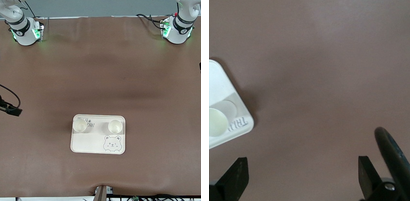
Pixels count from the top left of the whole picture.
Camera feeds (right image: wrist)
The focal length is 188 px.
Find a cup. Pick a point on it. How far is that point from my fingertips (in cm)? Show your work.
Where the fingertips would meet: pixel (302, 159), depth ≈ 16.4 cm
Cup: pixel (211, 121), depth ≈ 44.0 cm
Ahead = object depth - fingertip depth = 44.0 - 16.4 = 27.6 cm
Right of the fingertips ≈ -23.4 cm
Down from the fingertips ≈ 1.3 cm
Straight-line distance = √(ahead² + right² + down²) = √(27.6² + (-23.4)² + 1.3²) = 36.2 cm
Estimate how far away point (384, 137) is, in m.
0.14
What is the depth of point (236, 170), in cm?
12.7
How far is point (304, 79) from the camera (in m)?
0.49
